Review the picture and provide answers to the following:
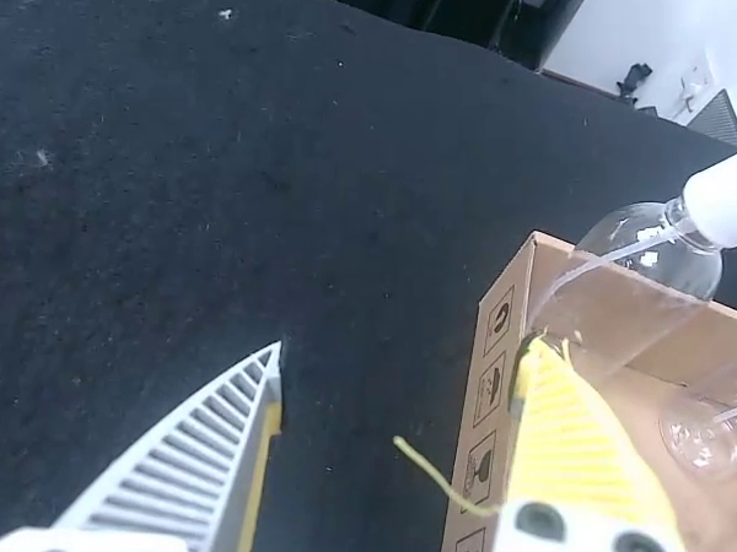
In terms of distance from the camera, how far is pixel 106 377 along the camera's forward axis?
197 mm

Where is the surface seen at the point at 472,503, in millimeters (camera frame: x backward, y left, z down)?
(-181, -33, 73)

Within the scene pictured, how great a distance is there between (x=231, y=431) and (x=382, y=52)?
1.049 ft

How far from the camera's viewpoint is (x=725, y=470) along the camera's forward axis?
248mm

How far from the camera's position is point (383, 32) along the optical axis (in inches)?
14.95

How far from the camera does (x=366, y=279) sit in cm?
25.3

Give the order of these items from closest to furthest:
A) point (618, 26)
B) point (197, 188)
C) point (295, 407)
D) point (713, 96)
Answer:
point (295, 407), point (197, 188), point (713, 96), point (618, 26)

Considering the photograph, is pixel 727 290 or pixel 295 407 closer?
pixel 295 407

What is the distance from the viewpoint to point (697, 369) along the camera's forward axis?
0.253 meters

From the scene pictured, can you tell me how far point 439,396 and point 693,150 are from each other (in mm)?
289

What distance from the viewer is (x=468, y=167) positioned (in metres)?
0.320

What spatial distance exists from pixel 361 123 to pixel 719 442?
0.235 meters

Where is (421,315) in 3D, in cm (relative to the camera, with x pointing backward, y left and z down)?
(-25.0, -2.4, 1.8)

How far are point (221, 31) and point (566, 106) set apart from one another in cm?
23.1

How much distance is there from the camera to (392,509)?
0.654 ft

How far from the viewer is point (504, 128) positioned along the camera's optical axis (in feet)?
1.152

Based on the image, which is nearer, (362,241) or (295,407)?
(295,407)

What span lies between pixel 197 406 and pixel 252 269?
142 mm

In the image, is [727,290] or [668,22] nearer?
[727,290]

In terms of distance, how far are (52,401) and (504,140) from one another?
276 millimetres

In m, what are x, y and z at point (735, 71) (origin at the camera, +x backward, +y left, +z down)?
(-1.372, -0.885, -0.494)

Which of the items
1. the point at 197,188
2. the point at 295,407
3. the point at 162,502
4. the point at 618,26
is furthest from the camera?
the point at 618,26

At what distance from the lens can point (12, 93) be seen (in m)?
0.260
